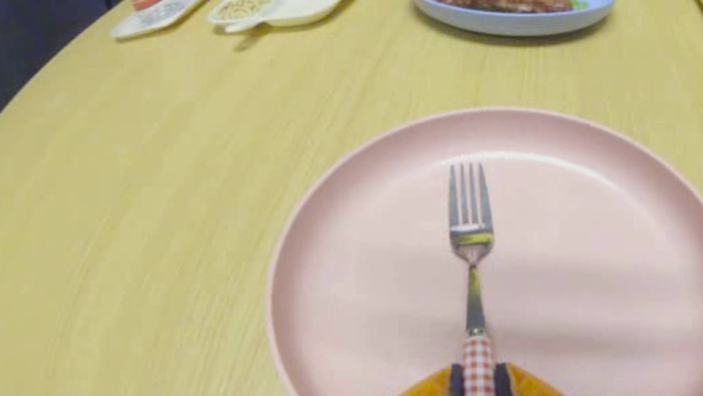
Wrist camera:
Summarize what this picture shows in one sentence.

A gripper holds a fork with a checkered handle over a pink plate on a light wooden table, with other dishes at the far side.

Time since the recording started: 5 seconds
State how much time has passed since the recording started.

5 seconds have passed since the recording started.

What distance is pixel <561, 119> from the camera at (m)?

0.197 m.

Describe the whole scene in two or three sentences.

A fork with a red and white checkered handle is held between orange and black gripper tips above an empty pink plate. The plate sits on a light wooden table with a curved edge. At the top of the view are parts of a blue dish holding brownish food and some white dishes, one with small pale bits in it.

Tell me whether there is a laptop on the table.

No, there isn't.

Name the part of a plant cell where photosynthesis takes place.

The chloroplast

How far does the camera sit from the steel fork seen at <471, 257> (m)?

0.182 m.

